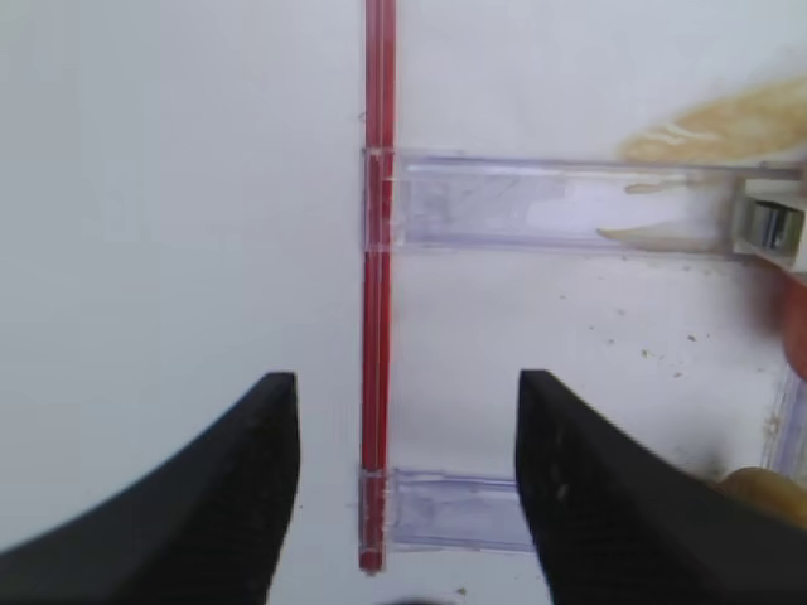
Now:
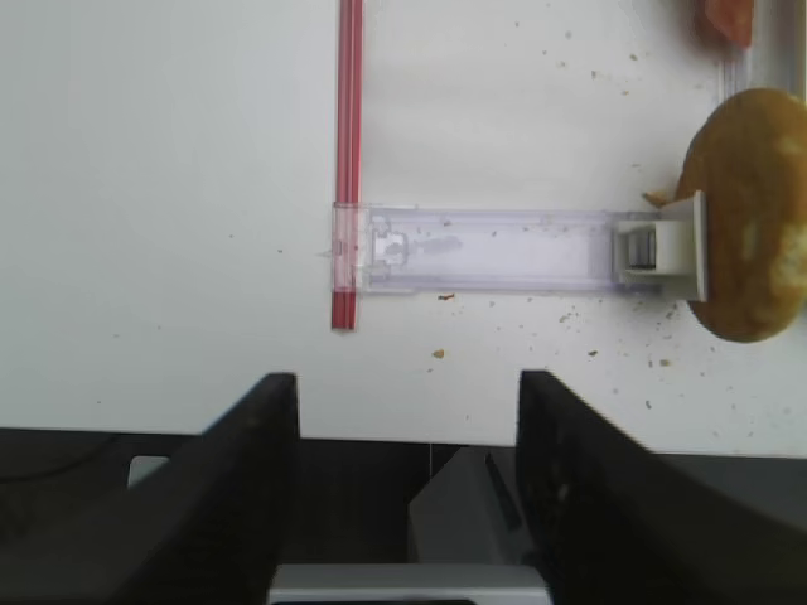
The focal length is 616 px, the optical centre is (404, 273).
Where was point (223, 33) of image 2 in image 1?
[237, 298]
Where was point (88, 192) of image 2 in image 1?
[117, 444]
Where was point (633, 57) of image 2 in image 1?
[691, 341]
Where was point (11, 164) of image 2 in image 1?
[37, 416]
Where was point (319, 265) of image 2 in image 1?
[346, 516]
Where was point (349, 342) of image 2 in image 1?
[377, 580]
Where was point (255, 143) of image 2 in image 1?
hidden
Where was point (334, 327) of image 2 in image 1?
[362, 566]
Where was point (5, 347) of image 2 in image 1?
hidden
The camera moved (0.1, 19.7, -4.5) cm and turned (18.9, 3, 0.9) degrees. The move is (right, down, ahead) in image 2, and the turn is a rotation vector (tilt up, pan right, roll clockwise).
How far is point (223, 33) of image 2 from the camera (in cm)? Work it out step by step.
Match in image 1: (237, 298)
Lens distortion: small
Corrected for the turn = (237, 298) rotated by (-18.9, -3, -0.9) degrees = (190, 518)
Shift in y = 518 − 33 = 485 px
Pixels from centre = 518 − 273 = 245 px
Depth = (focal length × move down − pixels from centre × move ahead) ÷ shift = (616 × 19.7 − 245 × (-4.5)) ÷ 485 = (12135.2 − (-1102.5)) ÷ 485 = 13237.7 ÷ 485 = 27.3 cm
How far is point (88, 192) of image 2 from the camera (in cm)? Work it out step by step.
Match in image 1: (117, 444)
Lens distortion: small
Corrected for the turn = (117, 444) rotated by (-18.9, -3, -0.9) degrees = (27, 711)
Shift in y = 711 − 192 = 519 px
Pixels from centre = 711 − 273 = 438 px
Depth = (focal length × move down − pixels from centre × move ahead) ÷ shift = (616 × 19.7 − 438 × (-4.5)) ÷ 519 = (12135.2 − (-1971)) ÷ 519 = 14106.2 ÷ 519 = 27.2 cm
